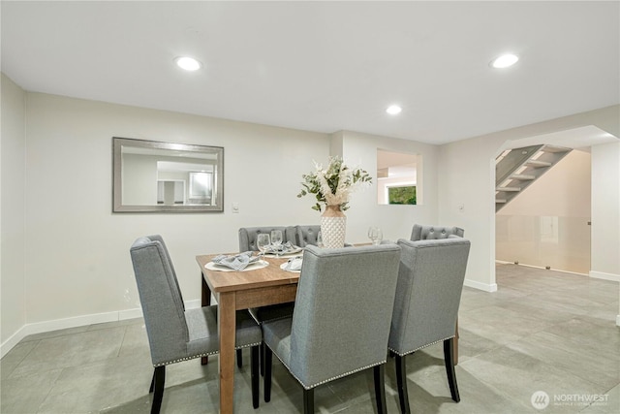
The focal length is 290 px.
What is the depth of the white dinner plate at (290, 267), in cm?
179.5
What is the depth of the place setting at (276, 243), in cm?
227.0
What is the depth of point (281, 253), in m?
2.277
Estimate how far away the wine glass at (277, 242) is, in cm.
233.2
